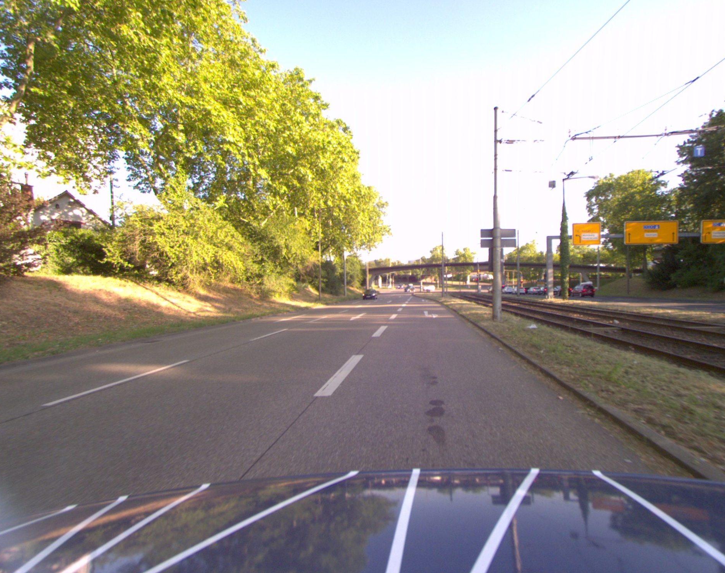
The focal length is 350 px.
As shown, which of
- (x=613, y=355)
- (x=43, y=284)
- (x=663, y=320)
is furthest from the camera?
(x=43, y=284)

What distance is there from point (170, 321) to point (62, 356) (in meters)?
7.15

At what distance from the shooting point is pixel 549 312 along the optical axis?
18.2m

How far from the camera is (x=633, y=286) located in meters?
46.6

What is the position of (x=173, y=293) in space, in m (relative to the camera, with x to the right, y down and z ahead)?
(-10.59, 0.44, 22.32)

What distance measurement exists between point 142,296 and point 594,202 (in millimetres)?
68569

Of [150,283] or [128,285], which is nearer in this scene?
[128,285]

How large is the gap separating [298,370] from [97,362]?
5.84 metres

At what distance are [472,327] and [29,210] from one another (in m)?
15.8

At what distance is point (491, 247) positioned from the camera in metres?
12.9

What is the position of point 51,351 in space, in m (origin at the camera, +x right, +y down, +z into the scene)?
(-8.16, 1.76, 10.85)

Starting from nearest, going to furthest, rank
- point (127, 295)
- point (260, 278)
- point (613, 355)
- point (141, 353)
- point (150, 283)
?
1. point (613, 355)
2. point (141, 353)
3. point (127, 295)
4. point (150, 283)
5. point (260, 278)

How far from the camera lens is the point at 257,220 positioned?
33770 mm

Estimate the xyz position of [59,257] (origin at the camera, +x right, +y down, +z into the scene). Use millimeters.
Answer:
(-16767, -1608, 22933)

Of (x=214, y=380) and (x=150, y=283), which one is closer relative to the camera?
(x=214, y=380)

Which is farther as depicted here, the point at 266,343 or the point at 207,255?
the point at 207,255

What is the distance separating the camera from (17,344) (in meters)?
11.6

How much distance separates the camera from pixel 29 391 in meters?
7.27

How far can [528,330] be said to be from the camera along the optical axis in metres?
10.4

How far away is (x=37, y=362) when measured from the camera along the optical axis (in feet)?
32.3

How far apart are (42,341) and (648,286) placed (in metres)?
58.1

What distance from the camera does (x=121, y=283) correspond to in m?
21.0

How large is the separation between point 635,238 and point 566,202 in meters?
8.07
